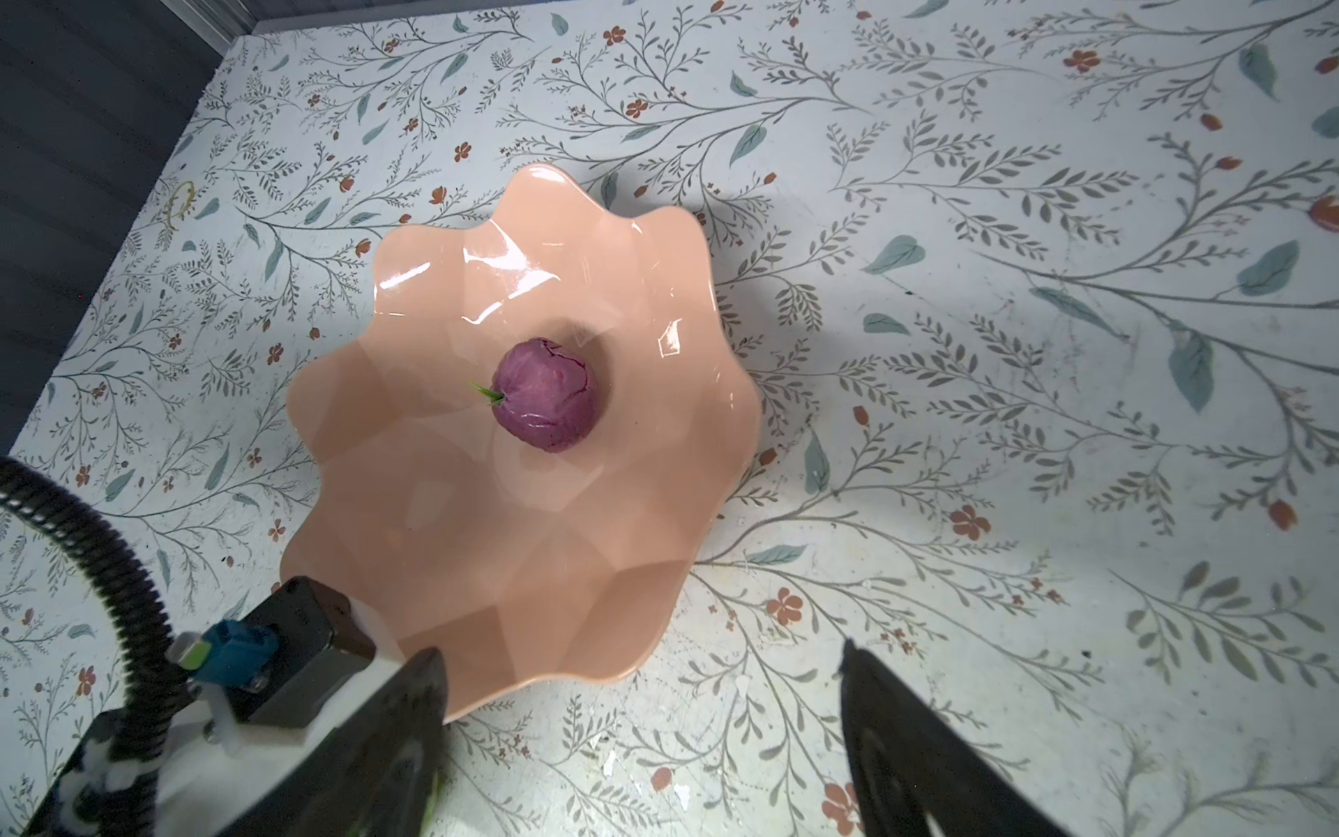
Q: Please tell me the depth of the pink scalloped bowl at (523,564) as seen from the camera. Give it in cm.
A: The camera is 24.9 cm from the pink scalloped bowl at (523,564).
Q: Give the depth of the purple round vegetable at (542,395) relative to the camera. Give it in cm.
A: Close to 22.8 cm.
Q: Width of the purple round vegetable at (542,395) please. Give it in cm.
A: 5.6 cm or so.
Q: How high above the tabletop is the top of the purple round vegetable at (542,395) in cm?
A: It reaches 5.8 cm.
